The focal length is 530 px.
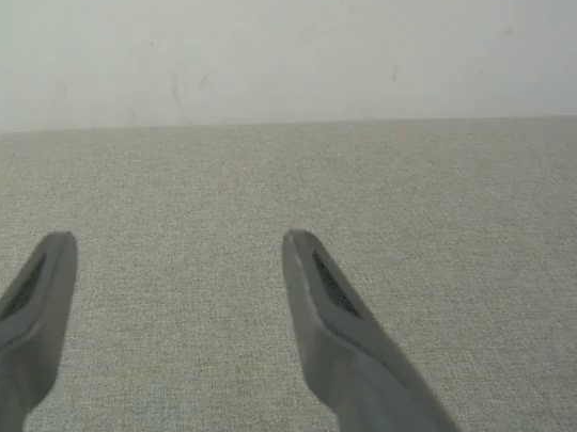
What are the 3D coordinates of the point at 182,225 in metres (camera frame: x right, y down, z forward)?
(-0.073, 0.007, 0.352)

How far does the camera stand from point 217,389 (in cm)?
25.6

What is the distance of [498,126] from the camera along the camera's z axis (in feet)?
1.586

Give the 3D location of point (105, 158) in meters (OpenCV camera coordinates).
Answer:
(-0.157, -0.049, 0.428)

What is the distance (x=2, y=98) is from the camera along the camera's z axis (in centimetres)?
59.3

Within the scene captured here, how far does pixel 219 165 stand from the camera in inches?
16.44

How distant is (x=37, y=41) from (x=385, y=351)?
1.988ft

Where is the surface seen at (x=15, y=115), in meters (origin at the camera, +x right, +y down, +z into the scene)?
(-0.345, -0.126, 0.609)

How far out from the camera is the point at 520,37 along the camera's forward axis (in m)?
0.655

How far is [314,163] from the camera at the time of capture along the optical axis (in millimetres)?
423

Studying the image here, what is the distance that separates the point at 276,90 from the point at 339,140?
0.710 ft

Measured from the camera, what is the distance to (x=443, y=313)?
0.297m

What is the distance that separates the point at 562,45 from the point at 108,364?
0.648m

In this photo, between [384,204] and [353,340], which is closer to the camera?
[353,340]

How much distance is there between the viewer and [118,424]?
239 millimetres

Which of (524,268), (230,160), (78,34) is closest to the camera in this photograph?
(524,268)

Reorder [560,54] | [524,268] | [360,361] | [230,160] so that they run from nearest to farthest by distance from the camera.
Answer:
[360,361] → [524,268] → [230,160] → [560,54]

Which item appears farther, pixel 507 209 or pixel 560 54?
pixel 560 54

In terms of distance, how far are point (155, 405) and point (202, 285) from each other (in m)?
0.078

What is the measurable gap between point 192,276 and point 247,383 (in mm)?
78

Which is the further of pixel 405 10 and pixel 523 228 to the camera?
pixel 405 10

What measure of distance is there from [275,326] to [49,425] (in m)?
0.121

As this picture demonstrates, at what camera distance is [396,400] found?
8.0cm
